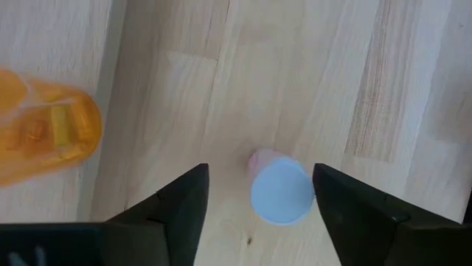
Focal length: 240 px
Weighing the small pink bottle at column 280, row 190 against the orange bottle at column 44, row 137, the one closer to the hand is the small pink bottle.
